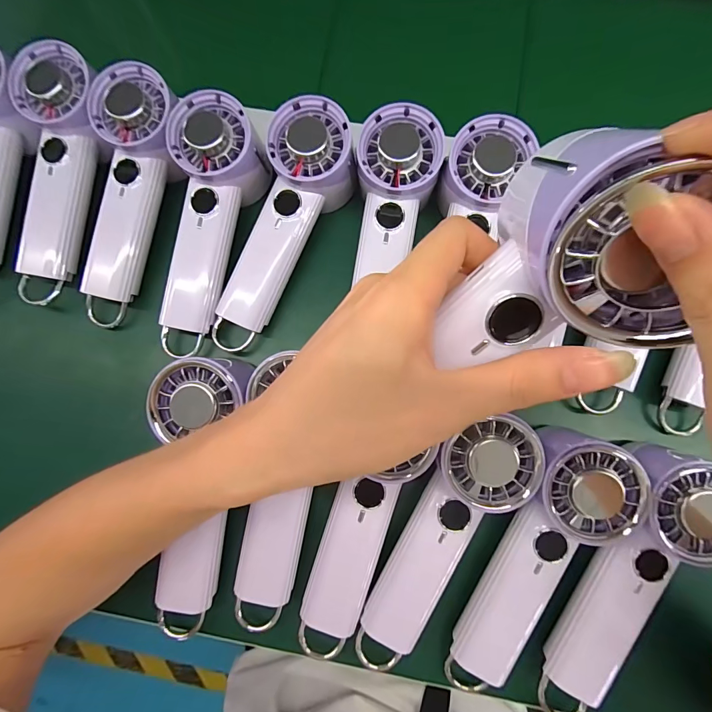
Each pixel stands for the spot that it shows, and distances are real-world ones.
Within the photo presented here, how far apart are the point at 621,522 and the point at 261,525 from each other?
0.230m

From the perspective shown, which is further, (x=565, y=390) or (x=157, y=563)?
(x=157, y=563)

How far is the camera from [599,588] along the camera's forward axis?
0.252 metres

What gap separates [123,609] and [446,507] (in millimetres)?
225

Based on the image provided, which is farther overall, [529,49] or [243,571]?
[529,49]

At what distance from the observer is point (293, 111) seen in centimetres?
27.9

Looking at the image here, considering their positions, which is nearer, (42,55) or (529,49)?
(42,55)

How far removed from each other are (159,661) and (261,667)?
88.3cm

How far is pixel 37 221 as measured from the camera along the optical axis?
0.988 feet

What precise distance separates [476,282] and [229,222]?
221mm

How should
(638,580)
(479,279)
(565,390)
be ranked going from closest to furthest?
(565,390) < (479,279) < (638,580)

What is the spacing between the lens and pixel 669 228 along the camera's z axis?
0.315 ft

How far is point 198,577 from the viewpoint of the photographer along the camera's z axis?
0.263m

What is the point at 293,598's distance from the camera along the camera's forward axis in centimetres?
26.9

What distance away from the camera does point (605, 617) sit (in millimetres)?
249

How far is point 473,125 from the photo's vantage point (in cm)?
27.2

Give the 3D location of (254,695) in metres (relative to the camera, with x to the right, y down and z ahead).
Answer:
(-0.094, 0.313, 0.351)

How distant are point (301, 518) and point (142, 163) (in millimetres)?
294

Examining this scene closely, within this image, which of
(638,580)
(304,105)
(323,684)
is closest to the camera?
(638,580)

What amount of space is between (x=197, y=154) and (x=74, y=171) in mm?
113

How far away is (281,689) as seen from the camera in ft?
1.123

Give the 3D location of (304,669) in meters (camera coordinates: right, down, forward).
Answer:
(-0.047, 0.284, 0.347)

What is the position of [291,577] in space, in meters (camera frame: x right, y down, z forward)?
(-0.045, 0.156, 0.268)
